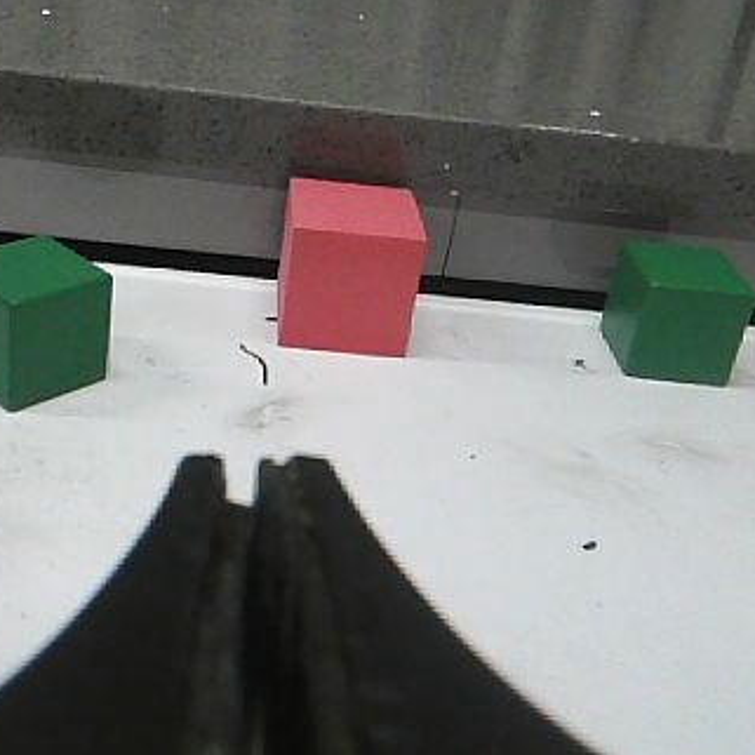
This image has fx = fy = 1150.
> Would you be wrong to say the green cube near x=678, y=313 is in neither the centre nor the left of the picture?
no
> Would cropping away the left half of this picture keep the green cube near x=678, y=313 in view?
yes
